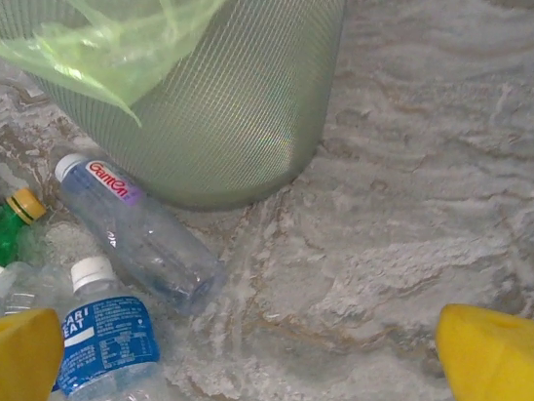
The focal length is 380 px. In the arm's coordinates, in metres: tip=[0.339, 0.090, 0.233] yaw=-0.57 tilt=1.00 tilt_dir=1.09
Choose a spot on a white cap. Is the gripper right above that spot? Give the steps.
White cap: pixel (90, 269)
Going straight down, the gripper lands at: (291, 382)
Error right in the image: about -0.141 m
Error up in the image: about 0.076 m
Image right, in the arm's axes = (cos(yaw), sin(yaw)) = (cos(-0.57), sin(-0.57)) = (0.842, -0.540)
Image up, in the arm's axes = (-sin(yaw), cos(yaw)) = (0.540, 0.842)
Move = error right * image right + error up * image up = -0.141 * (0.842, -0.540) + 0.076 * (0.540, 0.842) = (-0.078, 0.140) m
Target = tip + move = (0.339, 0.090) + (-0.078, 0.140) = (0.261, 0.230) m
Length of the move = sqrt((-0.078)^2 + 0.140^2) = 0.160 m
Lined up (within 0.02 m)? 0.160 >= 0.02, so no
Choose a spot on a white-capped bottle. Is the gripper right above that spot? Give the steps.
White-capped bottle: pixel (139, 234)
Going straight down, the gripper lands at: (291, 382)
Error right in the image: about -0.104 m
Error up in the image: about 0.100 m
Image right, in the arm's axes = (cos(yaw), sin(yaw)) = (cos(-0.57), sin(-0.57)) = (0.842, -0.540)
Image up, in the arm's axes = (-sin(yaw), cos(yaw)) = (0.540, 0.842)
Move = error right * image right + error up * image up = -0.104 * (0.842, -0.540) + 0.100 * (0.540, 0.842) = (-0.034, 0.140) m
Target = tip + move = (0.339, 0.090) + (-0.034, 0.140) = (0.305, 0.230) m
Length of the move = sqrt((-0.034)^2 + 0.140^2) = 0.144 m
Lined up (within 0.02 m)? 0.144 >= 0.02, so no
